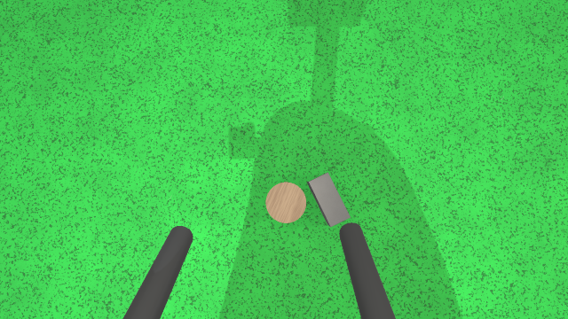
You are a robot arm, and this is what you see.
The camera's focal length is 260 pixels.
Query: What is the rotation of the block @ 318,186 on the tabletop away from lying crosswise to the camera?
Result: ~64 degrees
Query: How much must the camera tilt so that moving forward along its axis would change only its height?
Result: ~7 degrees
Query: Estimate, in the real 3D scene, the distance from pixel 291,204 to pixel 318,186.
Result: ~1.9in
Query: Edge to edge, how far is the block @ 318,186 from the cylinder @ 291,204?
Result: ~0.5in
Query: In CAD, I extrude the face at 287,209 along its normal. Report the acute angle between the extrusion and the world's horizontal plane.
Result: ~90 degrees
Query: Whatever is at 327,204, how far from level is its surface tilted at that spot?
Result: ~1 degree
